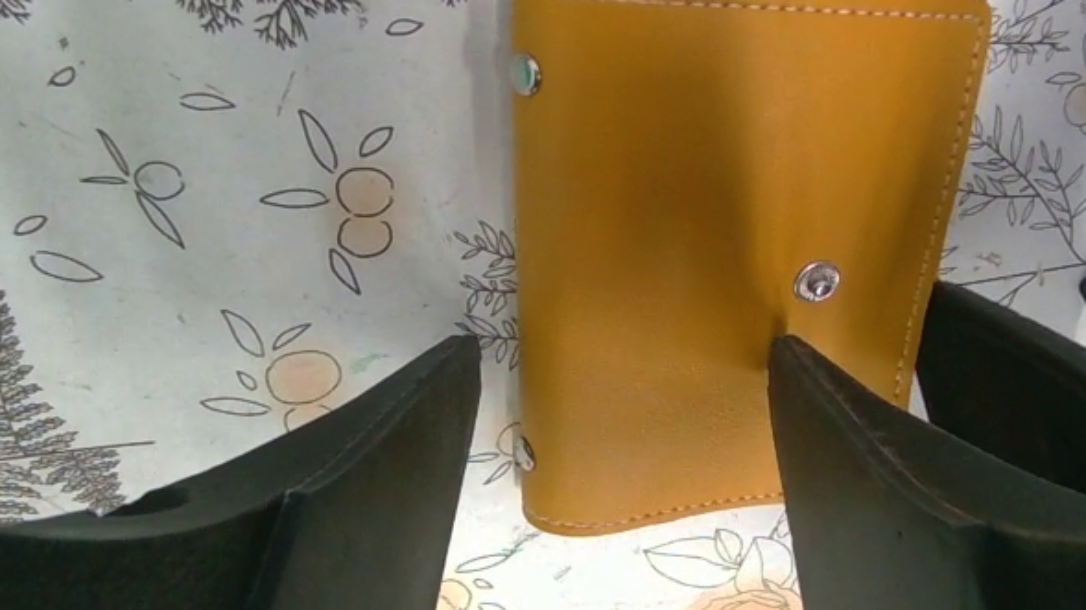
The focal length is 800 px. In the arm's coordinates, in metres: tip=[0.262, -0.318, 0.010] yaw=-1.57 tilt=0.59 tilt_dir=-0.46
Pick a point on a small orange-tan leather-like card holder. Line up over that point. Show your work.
Small orange-tan leather-like card holder: pixel (747, 94)
Spot straight below the gripper: (622, 351)
Error right in the picture ≈ 0.017 m
Error up in the picture ≈ 0.049 m
Picture right, in the arm's axes = (cos(yaw), sin(yaw)) = (cos(-1.57), sin(-1.57)) = (0.001, -1.000)
Picture up, in the arm's axes = (-sin(yaw), cos(yaw)) = (1.000, 0.001)
Move = error right × picture right + error up × picture up = 0.017 × (0.001, -1.000) + 0.049 × (1.000, 0.001) = (0.049, -0.017) m
Goal = tip + move = (0.262, -0.318) + (0.049, -0.017) = (0.311, -0.335) m
Distance to move = √(0.049² + (-0.017)²) = 0.052 m
Lined up before the move (within 0.02 m)? 0.052 ≥ 0.02, so no
